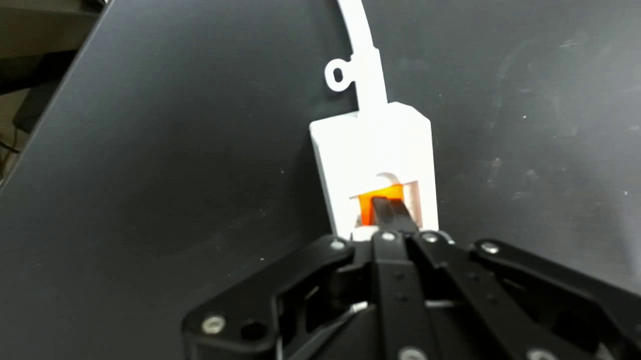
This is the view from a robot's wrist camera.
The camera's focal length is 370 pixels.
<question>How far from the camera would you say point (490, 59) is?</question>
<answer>19.3 cm.</answer>
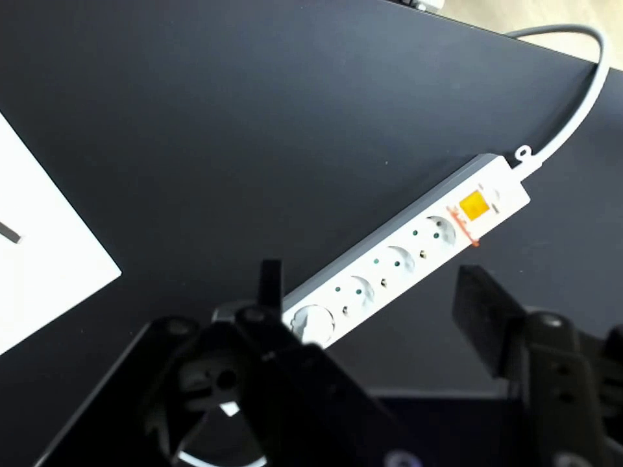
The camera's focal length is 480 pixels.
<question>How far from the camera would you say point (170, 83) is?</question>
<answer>40.0 cm.</answer>
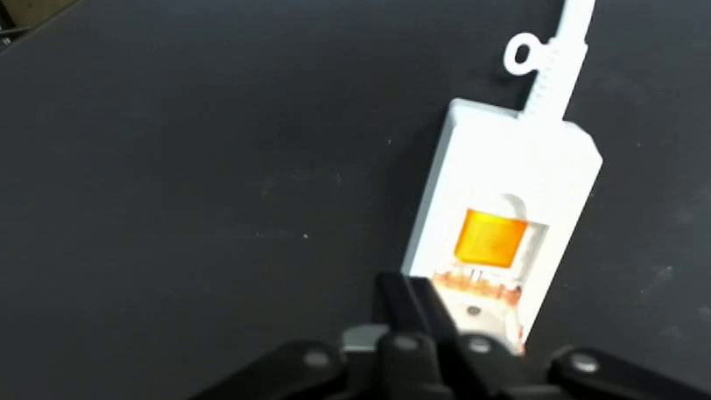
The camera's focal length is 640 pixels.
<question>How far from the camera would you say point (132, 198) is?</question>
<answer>28.4 cm.</answer>
